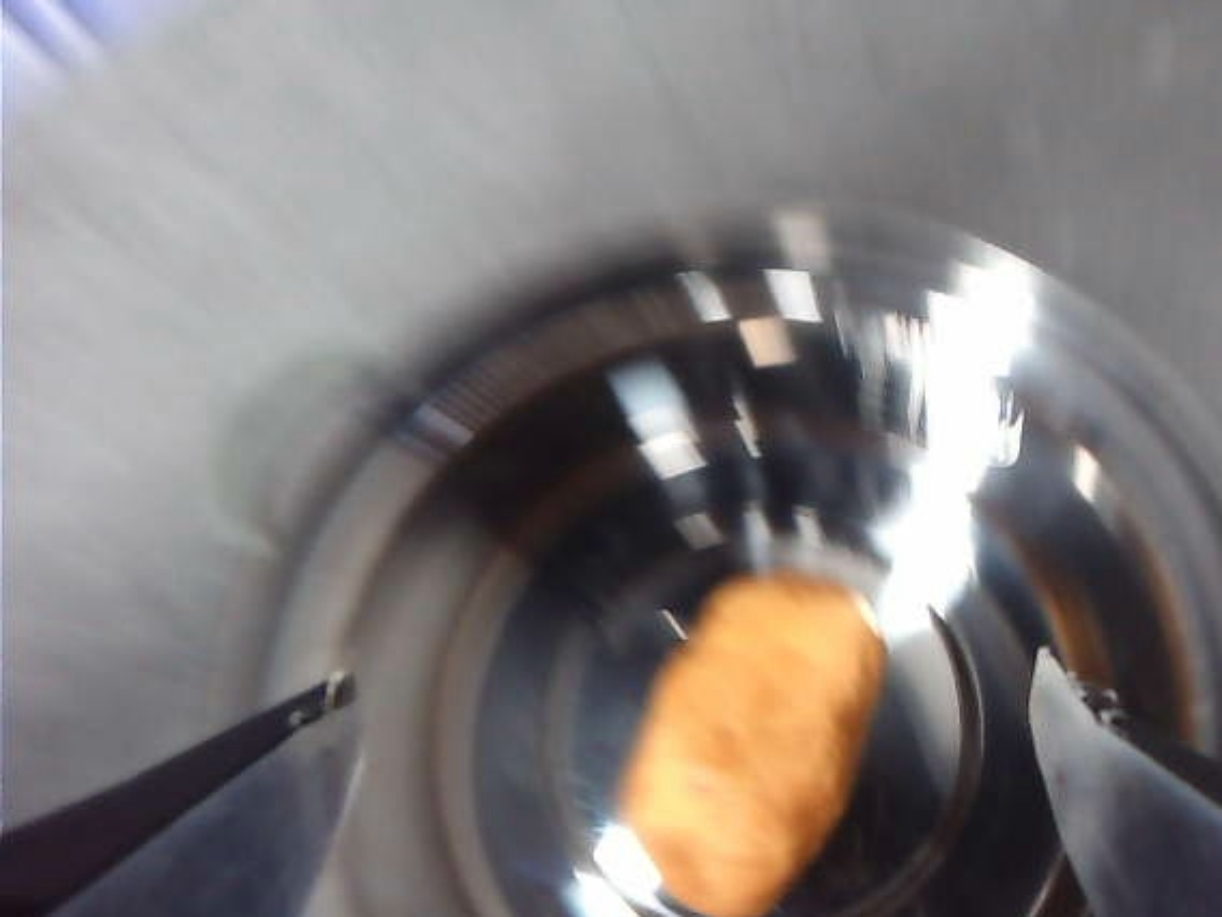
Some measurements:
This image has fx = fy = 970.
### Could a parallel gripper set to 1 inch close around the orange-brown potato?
No

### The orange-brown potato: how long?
It comes to about 3.5 inches.

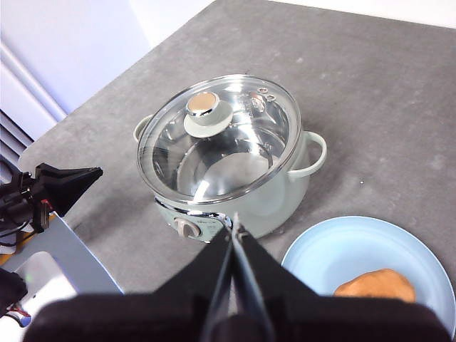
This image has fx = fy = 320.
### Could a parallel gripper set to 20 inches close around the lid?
Yes

